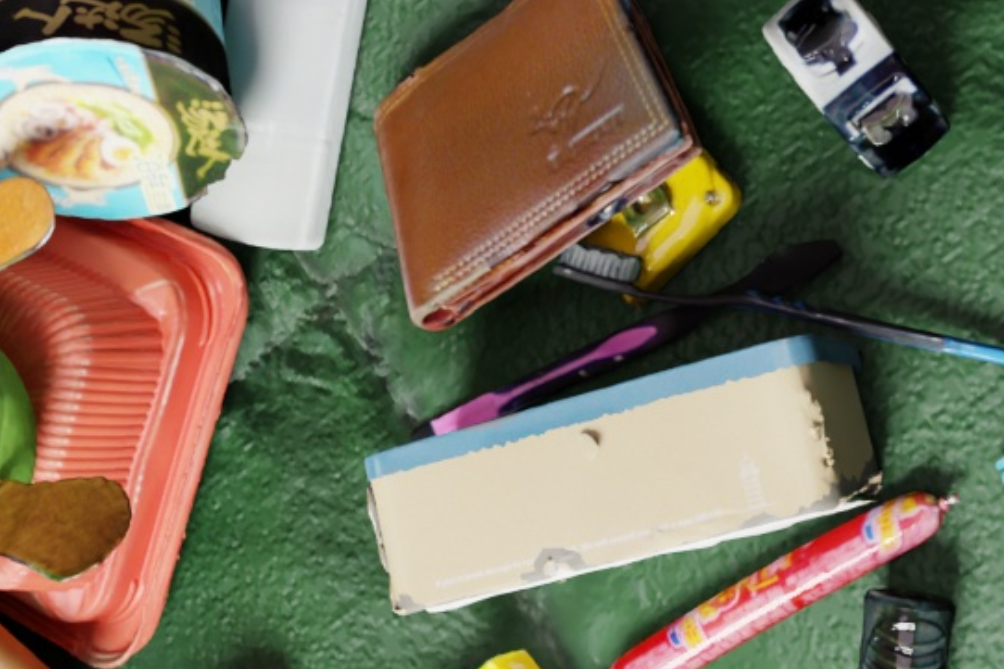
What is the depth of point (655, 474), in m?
0.560
